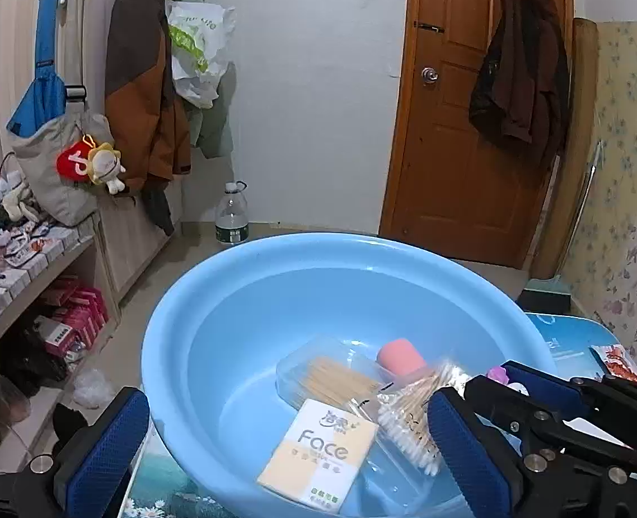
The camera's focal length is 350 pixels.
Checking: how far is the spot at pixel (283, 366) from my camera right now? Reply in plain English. 271 mm.
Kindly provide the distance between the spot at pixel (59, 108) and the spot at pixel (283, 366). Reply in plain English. Approximately 853 mm.
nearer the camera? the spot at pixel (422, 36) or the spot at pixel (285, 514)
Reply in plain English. The spot at pixel (285, 514).
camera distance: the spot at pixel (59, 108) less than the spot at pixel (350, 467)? No
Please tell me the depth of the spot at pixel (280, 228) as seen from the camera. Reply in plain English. About 1674 mm.
